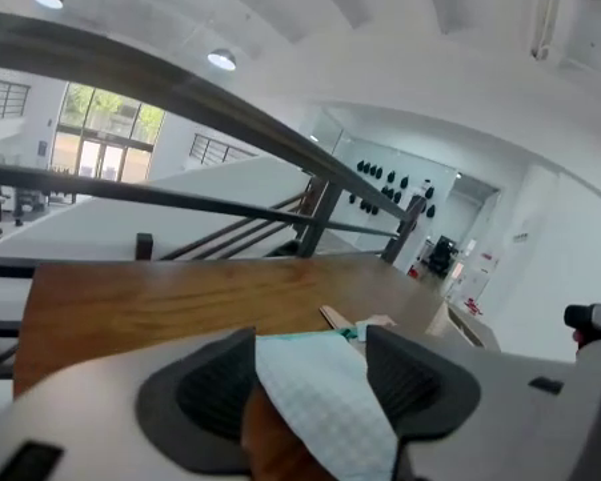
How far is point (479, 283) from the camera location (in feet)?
7.29

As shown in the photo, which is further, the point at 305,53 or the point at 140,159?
the point at 140,159

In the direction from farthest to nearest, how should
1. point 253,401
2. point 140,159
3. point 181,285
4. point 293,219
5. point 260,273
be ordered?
1. point 140,159
2. point 293,219
3. point 260,273
4. point 181,285
5. point 253,401

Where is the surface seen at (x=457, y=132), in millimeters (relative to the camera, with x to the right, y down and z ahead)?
(1784, -1218, 1719)

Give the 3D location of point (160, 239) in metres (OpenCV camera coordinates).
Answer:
(-1.372, 0.000, 1.760)

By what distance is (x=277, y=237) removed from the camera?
9.397 ft

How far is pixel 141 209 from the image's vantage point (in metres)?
1.53

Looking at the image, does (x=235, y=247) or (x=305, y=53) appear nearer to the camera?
(x=235, y=247)

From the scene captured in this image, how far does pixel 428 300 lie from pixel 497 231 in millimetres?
3527

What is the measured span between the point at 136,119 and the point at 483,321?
9.31 m

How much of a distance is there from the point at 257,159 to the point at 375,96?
1773 millimetres

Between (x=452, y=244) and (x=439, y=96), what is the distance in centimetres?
533.4

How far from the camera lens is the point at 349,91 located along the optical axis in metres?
2.43

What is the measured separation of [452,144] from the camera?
3.02 metres

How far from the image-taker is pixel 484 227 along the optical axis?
2810 mm

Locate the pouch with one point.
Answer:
(329,413)

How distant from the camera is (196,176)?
5.682 ft

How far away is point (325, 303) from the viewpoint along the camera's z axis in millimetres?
379
